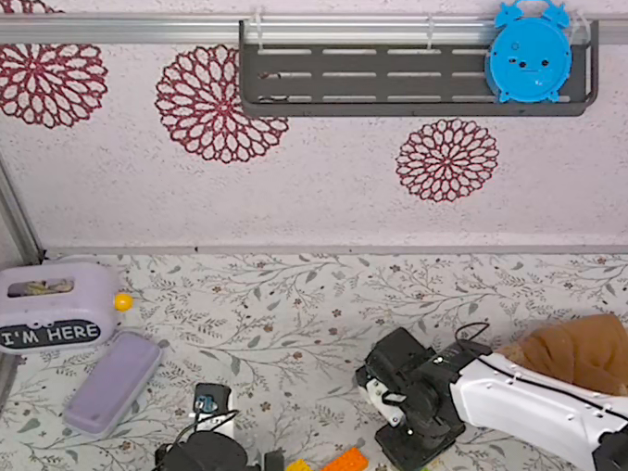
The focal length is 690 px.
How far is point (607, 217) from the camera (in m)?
1.240
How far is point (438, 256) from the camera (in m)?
1.243
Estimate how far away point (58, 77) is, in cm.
101.5
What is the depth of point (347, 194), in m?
1.201
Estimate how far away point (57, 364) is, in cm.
108.8
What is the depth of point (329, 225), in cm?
125.2
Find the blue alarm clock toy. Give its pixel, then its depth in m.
(528, 53), 0.904 m
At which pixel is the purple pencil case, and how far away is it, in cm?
(105, 395), 101.1 cm
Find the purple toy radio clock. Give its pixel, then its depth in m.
(60, 305), 1.040 m
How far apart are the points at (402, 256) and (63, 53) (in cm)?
63.2
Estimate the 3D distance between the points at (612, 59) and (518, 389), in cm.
63.0
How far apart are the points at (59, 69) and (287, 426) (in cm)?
62.1
